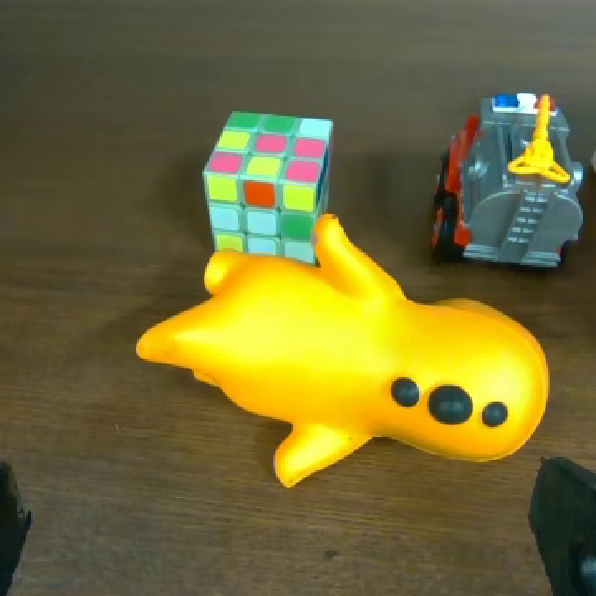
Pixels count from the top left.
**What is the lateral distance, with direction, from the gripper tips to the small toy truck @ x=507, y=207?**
right 9.7cm

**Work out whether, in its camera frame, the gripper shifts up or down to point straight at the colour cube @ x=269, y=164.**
up

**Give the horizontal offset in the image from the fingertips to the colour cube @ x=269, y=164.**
left 0.7cm

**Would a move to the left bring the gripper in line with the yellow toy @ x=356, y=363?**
no

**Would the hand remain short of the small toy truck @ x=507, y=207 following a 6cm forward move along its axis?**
yes

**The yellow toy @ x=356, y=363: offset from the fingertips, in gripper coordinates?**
right 2.6cm, down 3.0cm, forward 8.7cm

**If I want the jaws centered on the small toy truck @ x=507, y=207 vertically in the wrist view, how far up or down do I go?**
up 0.6cm

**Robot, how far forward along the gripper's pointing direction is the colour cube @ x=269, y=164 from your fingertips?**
19.0cm

